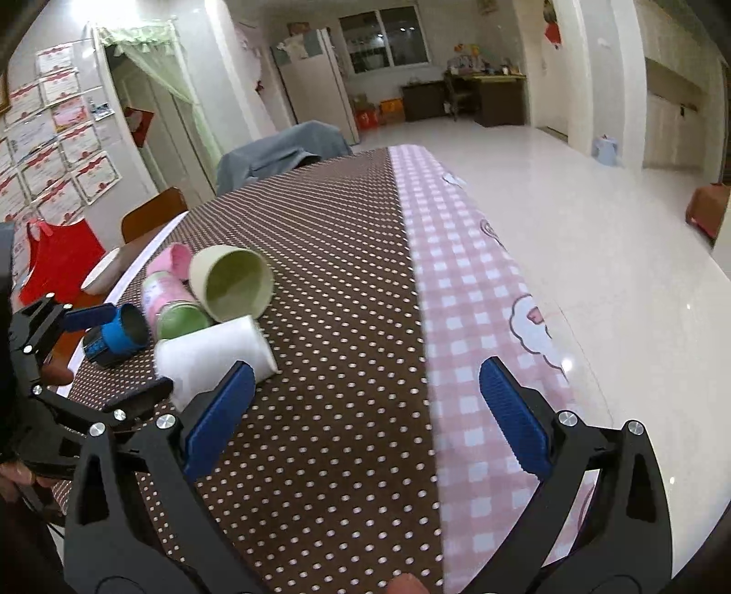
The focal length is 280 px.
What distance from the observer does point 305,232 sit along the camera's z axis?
0.39 m

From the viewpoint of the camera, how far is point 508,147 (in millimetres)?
2375

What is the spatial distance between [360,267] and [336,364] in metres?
0.12

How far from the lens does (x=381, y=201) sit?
0.40 m

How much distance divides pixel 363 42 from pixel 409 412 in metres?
5.13

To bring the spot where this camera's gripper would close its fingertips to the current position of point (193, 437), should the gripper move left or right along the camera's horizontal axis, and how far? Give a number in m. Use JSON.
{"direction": "left", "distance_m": 0.052}

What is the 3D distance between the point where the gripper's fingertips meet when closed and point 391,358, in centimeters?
8.0

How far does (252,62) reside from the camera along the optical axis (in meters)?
1.93

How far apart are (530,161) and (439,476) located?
2.67m

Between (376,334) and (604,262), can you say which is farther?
(604,262)

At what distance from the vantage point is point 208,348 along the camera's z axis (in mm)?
182

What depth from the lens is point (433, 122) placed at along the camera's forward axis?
3.61m

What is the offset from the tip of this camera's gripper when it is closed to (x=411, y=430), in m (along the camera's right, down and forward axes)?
(0.027, 0.056, 0.029)

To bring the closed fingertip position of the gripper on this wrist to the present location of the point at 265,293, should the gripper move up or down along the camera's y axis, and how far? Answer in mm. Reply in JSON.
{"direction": "up", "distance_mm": 25}

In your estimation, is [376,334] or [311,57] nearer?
[376,334]

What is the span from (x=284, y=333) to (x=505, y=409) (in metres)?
0.21

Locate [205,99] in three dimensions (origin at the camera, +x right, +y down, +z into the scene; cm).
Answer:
(-130.9, -149.0, 165.5)

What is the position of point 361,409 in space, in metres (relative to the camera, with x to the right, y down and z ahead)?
(-0.004, 0.088, 0.183)

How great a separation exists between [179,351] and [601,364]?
1.21 meters

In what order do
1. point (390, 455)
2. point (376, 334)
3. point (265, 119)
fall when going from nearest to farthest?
point (390, 455) < point (376, 334) < point (265, 119)

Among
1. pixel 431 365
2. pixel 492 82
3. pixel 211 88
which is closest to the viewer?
pixel 431 365

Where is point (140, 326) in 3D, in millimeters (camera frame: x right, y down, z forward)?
(-317, 62, 298)

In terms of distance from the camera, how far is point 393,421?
0.549ft

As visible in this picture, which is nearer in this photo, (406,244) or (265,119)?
(406,244)

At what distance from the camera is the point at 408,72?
12.112ft

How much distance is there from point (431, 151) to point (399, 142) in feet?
2.14

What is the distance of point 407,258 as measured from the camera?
0.28 meters
